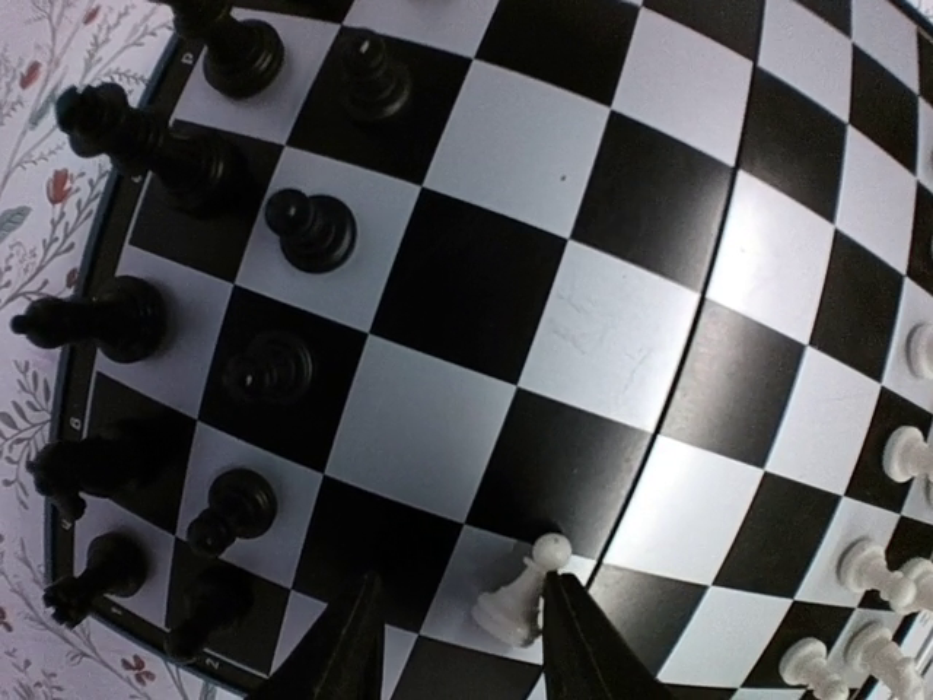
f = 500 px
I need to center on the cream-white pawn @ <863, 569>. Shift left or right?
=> I'd say right.
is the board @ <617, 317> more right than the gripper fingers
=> yes
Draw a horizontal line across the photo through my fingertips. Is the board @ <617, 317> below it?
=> No.
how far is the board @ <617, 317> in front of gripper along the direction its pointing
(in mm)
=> Looks like 29 mm.
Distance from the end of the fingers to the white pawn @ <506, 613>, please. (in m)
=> Around 0.010 m to the white pawn @ <506, 613>.
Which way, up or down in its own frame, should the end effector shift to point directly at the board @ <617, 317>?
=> You'd move up.
